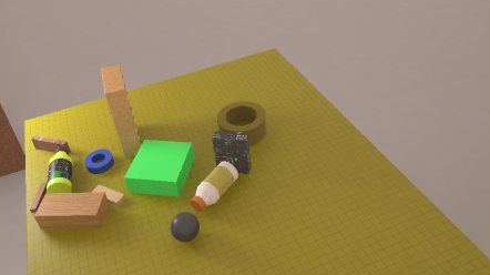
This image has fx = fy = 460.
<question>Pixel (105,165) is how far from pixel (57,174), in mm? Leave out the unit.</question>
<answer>108</answer>
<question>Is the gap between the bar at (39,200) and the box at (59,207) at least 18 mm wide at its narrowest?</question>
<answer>yes</answer>
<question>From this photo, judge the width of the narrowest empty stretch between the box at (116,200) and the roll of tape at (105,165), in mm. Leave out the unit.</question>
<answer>47</answer>
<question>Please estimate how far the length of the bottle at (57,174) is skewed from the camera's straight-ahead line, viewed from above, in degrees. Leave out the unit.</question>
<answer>12</answer>
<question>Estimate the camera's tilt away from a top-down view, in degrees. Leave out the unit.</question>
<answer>50</answer>
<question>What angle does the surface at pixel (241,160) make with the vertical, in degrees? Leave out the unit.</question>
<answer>0</answer>
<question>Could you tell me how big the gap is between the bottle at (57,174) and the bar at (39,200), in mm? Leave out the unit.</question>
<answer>12</answer>
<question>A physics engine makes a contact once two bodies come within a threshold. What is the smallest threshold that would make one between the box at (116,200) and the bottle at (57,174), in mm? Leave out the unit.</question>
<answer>42</answer>
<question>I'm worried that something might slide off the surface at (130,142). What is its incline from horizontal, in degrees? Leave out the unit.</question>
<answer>90</answer>
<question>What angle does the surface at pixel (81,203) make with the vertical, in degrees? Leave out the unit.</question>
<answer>90</answer>
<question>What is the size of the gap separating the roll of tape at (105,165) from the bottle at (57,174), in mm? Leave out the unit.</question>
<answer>27</answer>
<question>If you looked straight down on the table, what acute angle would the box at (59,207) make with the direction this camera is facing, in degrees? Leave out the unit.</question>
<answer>84</answer>
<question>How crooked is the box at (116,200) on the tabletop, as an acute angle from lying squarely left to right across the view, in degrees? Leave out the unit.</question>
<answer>28</answer>
